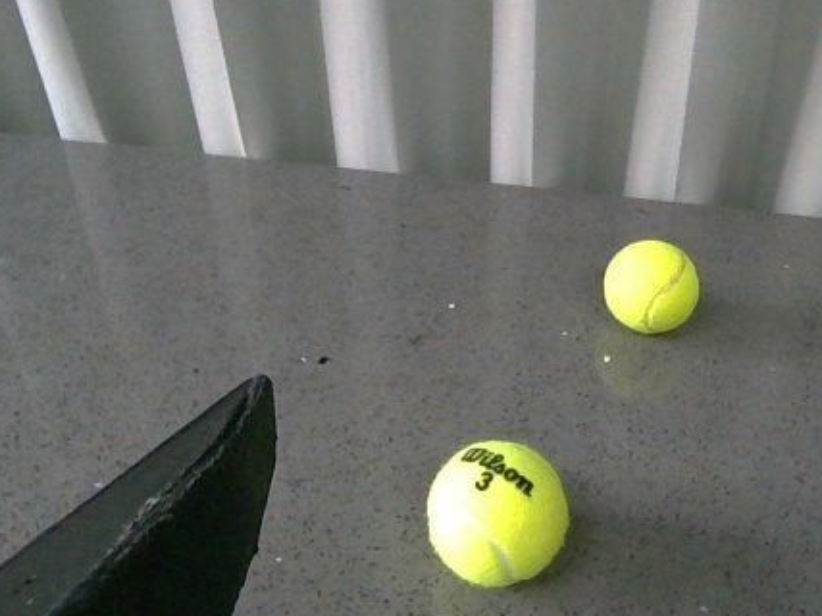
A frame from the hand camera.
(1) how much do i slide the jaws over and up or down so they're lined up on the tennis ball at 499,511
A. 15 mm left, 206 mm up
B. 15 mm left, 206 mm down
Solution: B
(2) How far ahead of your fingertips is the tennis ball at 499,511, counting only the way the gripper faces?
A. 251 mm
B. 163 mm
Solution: B
